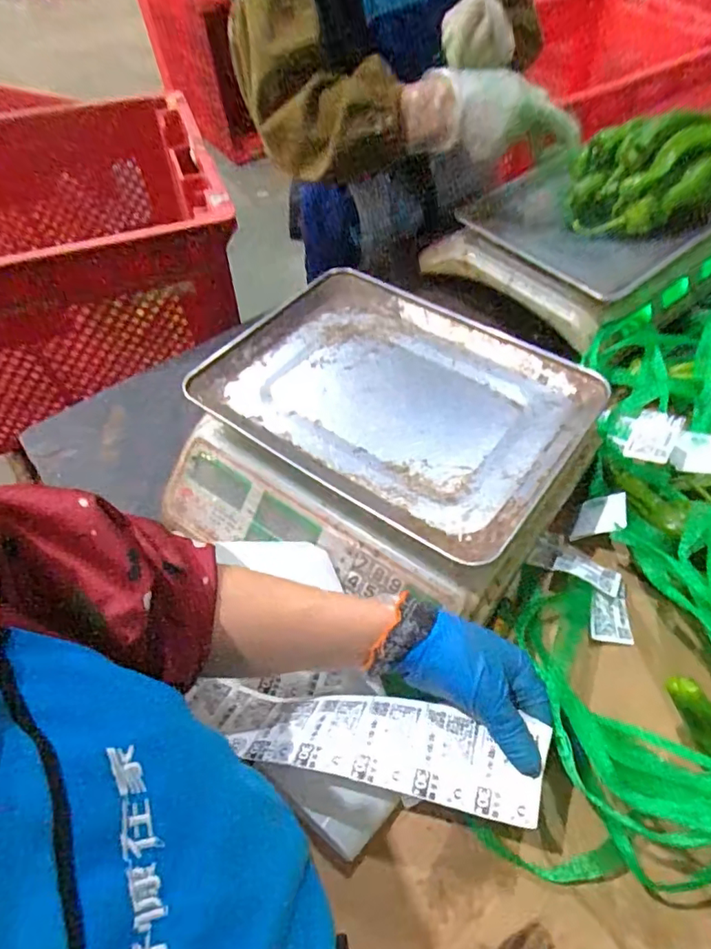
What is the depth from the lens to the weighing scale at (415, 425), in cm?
52.3
